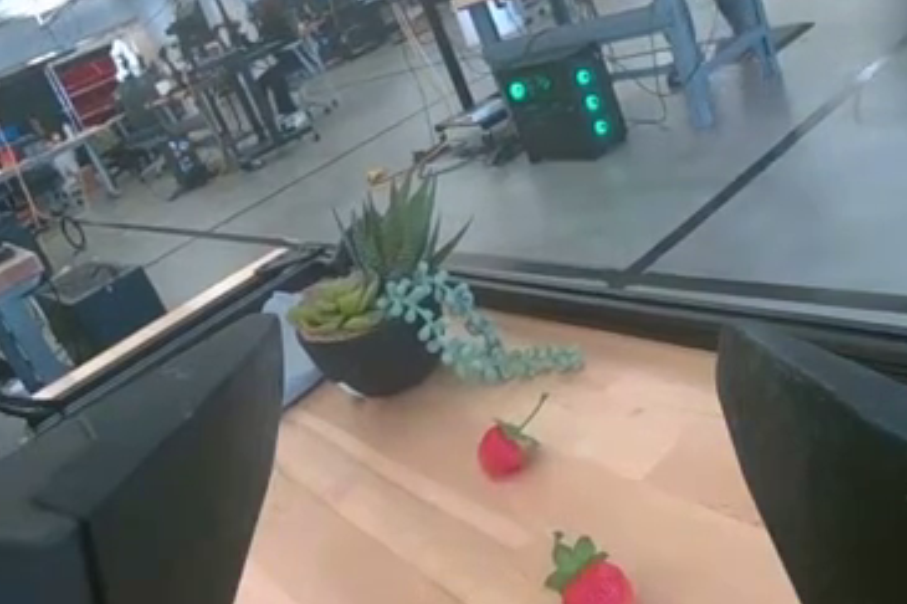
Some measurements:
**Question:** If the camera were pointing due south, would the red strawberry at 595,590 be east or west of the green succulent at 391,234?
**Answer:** west

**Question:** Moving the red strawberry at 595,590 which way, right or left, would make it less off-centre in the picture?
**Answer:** left

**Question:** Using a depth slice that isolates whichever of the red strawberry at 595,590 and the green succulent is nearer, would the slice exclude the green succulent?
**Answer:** yes

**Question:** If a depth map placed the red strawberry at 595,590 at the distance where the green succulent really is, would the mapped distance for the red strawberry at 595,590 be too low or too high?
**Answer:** too high

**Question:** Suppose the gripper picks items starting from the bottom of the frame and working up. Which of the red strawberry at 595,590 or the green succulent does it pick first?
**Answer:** the red strawberry

